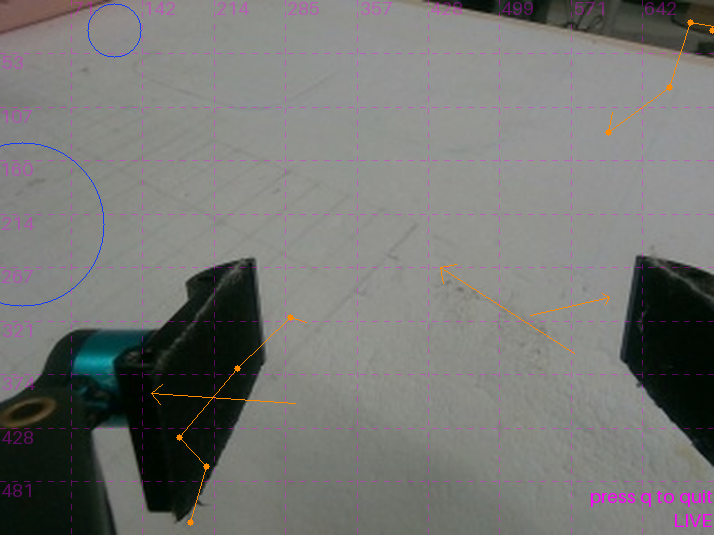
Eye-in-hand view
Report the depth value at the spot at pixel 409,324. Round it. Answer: 18 cm.
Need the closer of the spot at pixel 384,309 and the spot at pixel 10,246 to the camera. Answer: The spot at pixel 384,309.
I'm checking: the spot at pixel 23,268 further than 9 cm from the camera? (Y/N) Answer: Y.
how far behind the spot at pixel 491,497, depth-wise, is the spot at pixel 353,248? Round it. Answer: 8 cm.
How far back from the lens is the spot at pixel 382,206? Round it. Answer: 23 cm.
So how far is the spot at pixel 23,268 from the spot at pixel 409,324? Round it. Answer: 17 cm.
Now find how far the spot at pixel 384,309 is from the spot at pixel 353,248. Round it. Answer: 4 cm.
